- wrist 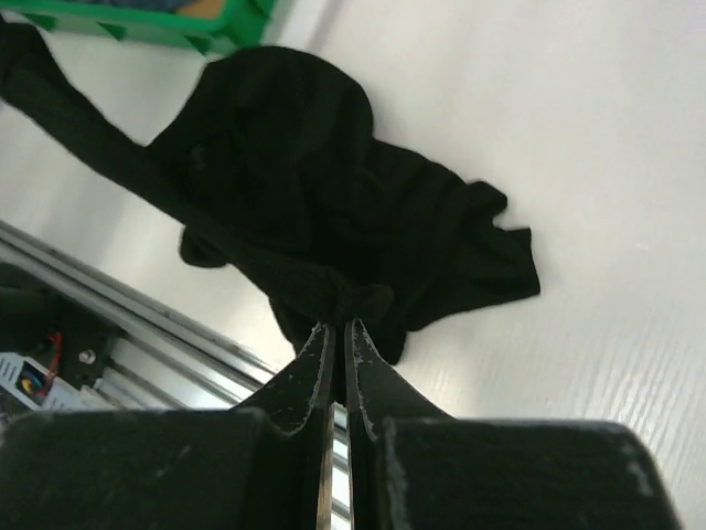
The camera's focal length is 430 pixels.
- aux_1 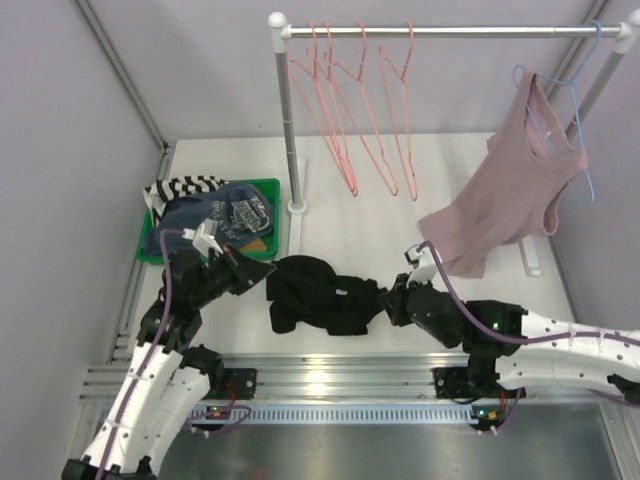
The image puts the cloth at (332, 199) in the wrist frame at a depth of 29.7 cm.
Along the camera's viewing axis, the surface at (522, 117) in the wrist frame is 31.3 cm out.
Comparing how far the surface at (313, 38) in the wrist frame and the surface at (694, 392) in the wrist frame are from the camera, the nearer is the surface at (694, 392) in the wrist frame.
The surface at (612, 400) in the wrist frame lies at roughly 26.5 cm from the camera.
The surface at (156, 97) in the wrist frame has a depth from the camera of 45.0 cm.
